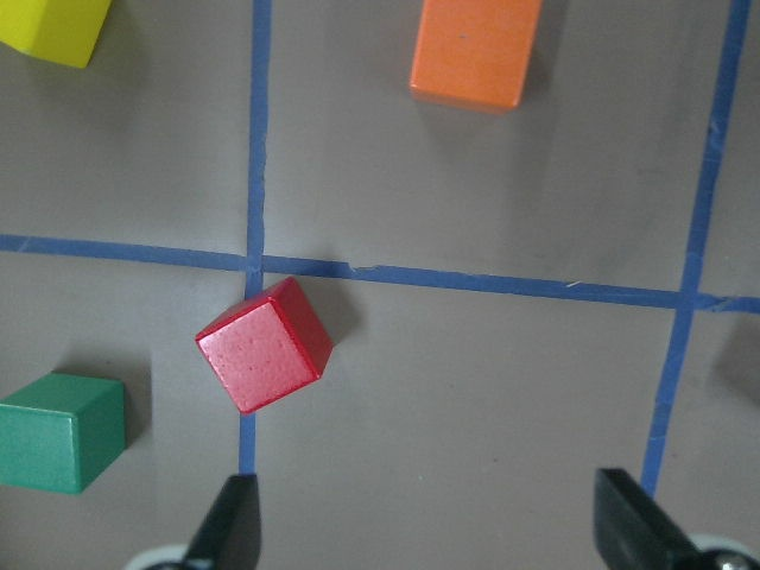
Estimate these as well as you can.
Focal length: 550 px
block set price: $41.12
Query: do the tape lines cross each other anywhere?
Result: yes, they do
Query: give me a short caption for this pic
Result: colorful blocks on a taped grey surface
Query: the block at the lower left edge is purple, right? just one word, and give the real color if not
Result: green
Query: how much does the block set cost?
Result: the block set costs $41.12.
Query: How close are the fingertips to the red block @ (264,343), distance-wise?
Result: ~5.5 inches.
